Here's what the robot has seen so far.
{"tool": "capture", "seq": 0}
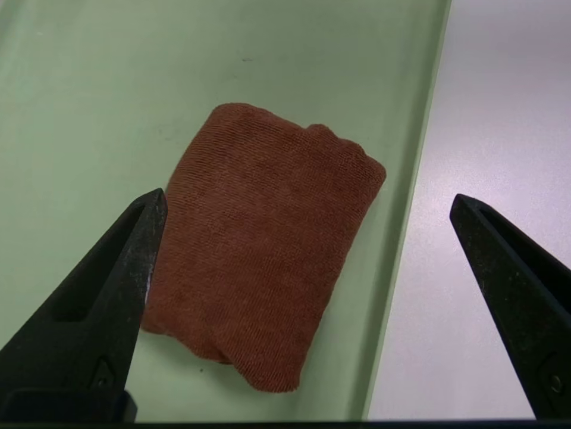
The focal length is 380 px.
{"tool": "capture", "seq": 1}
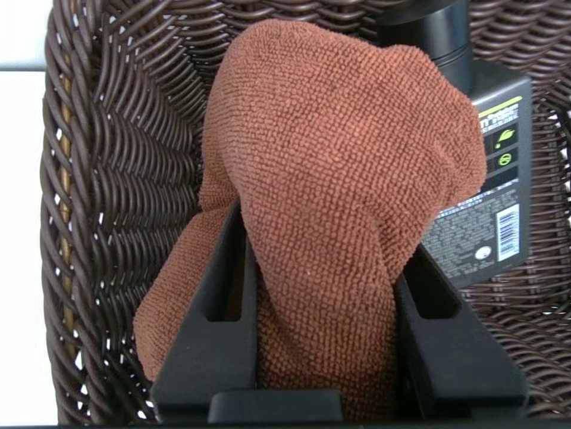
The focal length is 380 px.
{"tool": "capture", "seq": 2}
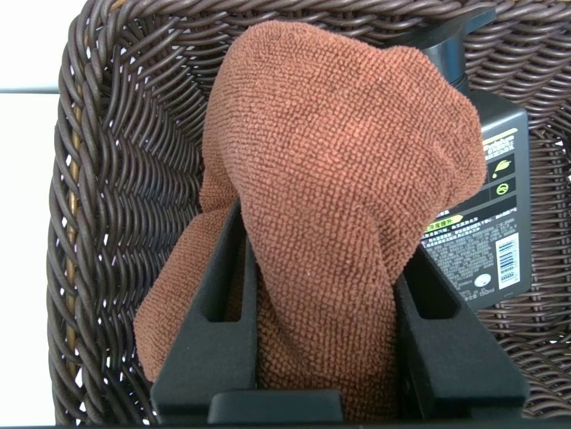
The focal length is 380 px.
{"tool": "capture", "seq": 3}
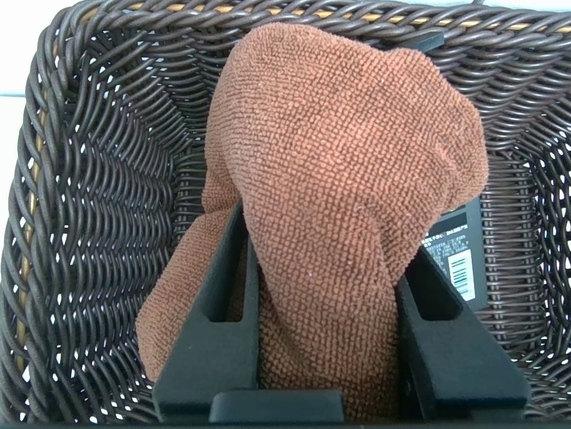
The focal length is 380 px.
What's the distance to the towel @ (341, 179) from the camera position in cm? 11.2 cm.
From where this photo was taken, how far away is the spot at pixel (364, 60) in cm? 12.6 cm.
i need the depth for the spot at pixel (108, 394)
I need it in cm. 16.4 cm.
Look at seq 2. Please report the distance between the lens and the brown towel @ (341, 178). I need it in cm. 7.2 cm.
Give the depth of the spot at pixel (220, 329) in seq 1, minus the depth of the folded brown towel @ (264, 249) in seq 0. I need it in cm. -9.0 cm.
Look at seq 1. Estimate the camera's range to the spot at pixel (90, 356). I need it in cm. 12.6 cm.
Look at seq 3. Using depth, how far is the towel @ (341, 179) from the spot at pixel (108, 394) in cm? 13.9 cm.
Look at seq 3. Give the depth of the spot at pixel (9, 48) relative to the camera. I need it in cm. 26.3 cm.
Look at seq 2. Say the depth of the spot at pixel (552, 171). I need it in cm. 24.2 cm.
